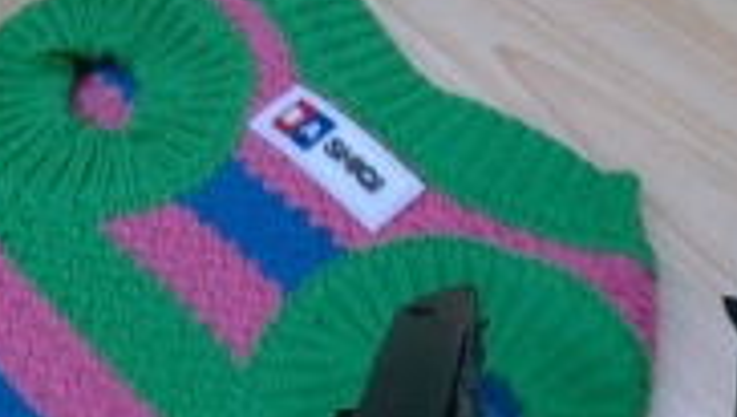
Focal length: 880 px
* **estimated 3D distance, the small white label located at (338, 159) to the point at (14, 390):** 7.1 centimetres
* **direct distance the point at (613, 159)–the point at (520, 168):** 2.3 centimetres
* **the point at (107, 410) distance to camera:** 16.2 centimetres
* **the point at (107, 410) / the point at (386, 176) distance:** 6.6 centimetres
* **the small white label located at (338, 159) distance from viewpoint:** 18.0 centimetres
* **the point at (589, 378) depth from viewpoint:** 14.6 centimetres
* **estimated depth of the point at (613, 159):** 18.3 centimetres
